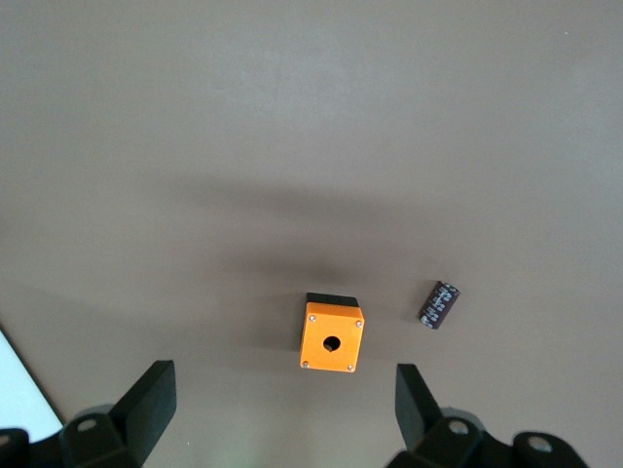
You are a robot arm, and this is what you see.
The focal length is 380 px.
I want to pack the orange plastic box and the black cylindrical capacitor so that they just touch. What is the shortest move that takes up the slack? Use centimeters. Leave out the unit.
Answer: 9.0
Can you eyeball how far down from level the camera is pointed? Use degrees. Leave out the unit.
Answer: 74
